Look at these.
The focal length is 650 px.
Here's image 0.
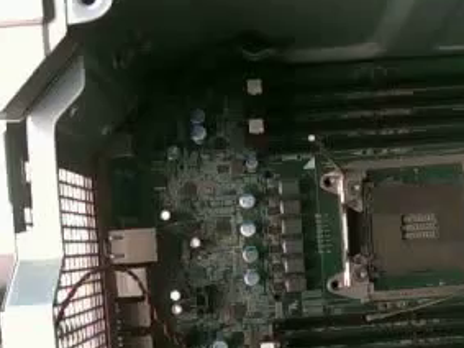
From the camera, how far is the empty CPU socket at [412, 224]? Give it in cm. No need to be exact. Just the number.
34
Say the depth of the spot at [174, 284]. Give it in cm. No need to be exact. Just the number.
35
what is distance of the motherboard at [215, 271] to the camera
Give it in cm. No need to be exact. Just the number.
35
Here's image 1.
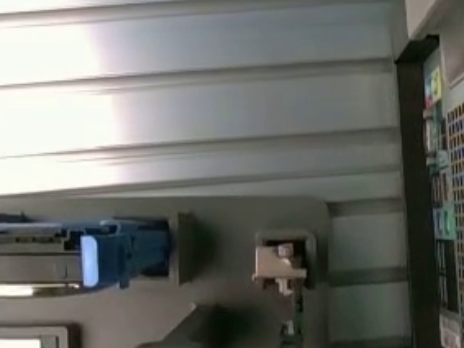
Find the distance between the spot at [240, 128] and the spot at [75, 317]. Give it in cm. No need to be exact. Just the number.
14
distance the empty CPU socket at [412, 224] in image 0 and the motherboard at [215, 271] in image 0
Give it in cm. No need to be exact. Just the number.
11
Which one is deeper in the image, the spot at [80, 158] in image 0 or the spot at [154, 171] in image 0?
spot at [154, 171] in image 0
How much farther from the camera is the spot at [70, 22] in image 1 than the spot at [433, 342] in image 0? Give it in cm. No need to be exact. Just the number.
5
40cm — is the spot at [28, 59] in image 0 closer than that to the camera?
yep
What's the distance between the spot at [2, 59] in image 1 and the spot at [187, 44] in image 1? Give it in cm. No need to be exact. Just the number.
11
